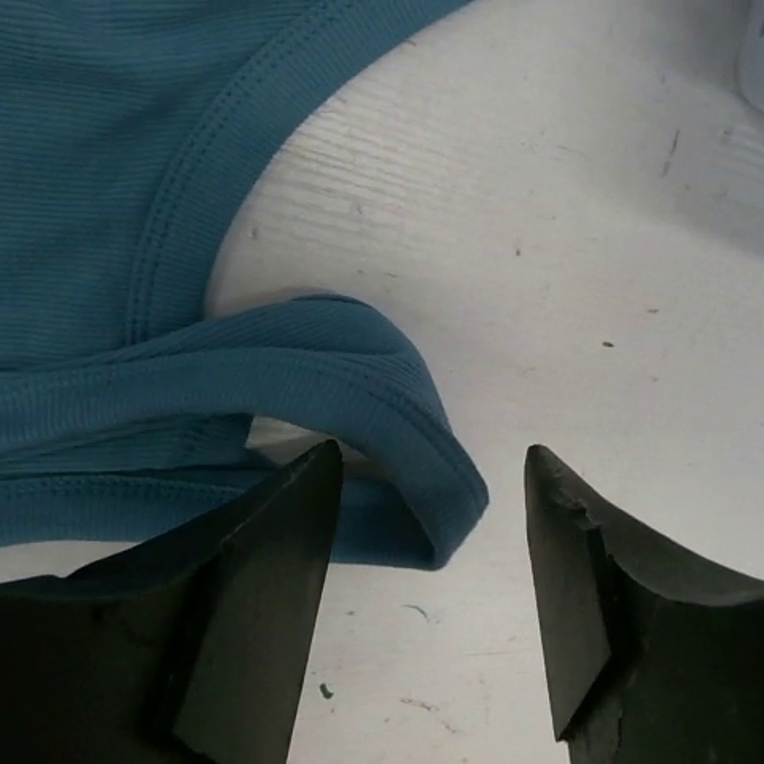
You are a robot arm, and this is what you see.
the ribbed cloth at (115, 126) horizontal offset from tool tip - 79 mm left
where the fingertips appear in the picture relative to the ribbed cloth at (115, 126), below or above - below
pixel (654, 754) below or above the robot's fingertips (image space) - below
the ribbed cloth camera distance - 152 mm
